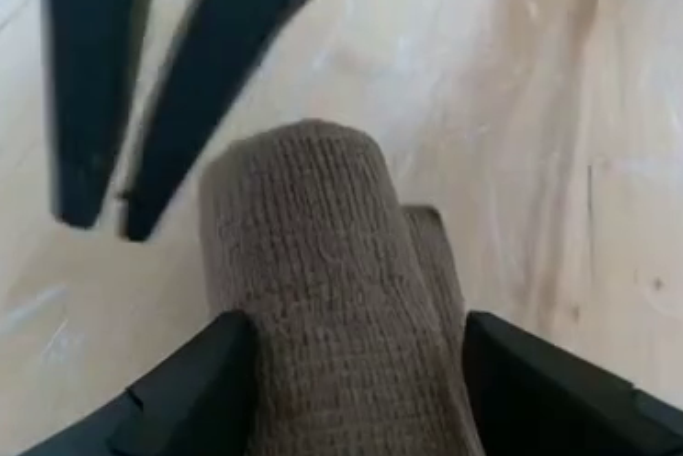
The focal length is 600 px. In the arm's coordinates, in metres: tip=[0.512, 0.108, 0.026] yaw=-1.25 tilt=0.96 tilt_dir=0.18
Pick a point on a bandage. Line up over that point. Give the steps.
Bandage: at (342, 342)
Spot straight below the gripper: (358, 346)
Gap right in the image: about -0.005 m
Gap up in the image: about -0.002 m
Image right, in the arm's axes = (cos(yaw), sin(yaw)) = (cos(-1.25), sin(-1.25)) = (0.315, -0.949)
Image up, in the arm's axes = (-sin(yaw), cos(yaw)) = (0.949, 0.315)
Move = gap right * image right + gap up * image up = -0.005 * (0.315, -0.949) + (-0.002) * (0.949, 0.315) = (-0.003, 0.004) m
New position = tip + move = (0.512, 0.108) + (-0.003, 0.004) = (0.509, 0.112) m
Distance to move = sqrt((-0.003)^2 + 0.004^2) = 0.005 m
Lined up to begin with (within 0.02 m)? 0.005 < 0.02, so yes
